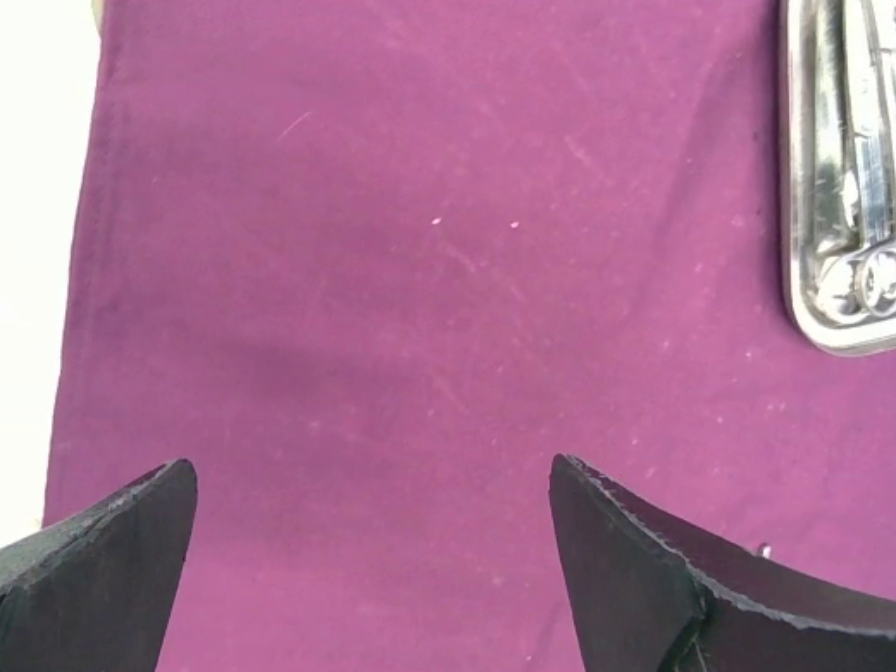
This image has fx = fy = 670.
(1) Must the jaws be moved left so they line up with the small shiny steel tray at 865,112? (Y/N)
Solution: N.
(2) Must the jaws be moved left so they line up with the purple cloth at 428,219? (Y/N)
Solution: N.
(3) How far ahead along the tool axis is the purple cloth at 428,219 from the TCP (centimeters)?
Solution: 10.6
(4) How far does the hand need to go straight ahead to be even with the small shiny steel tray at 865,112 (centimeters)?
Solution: 15.1
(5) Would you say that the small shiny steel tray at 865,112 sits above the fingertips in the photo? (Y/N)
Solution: Y.
